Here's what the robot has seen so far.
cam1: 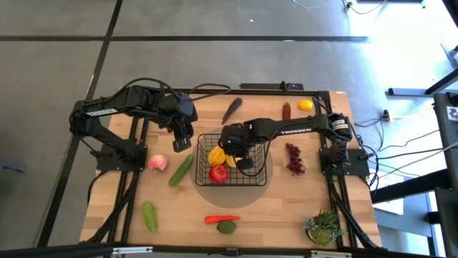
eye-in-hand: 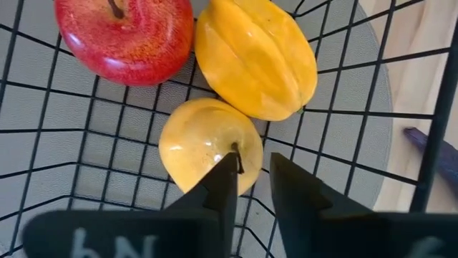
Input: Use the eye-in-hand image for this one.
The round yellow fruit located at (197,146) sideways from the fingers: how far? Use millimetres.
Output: left: 28 mm
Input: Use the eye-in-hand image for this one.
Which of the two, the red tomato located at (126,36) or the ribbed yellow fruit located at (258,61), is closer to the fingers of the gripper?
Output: the ribbed yellow fruit
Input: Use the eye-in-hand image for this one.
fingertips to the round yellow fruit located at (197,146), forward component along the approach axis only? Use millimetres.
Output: 21 mm
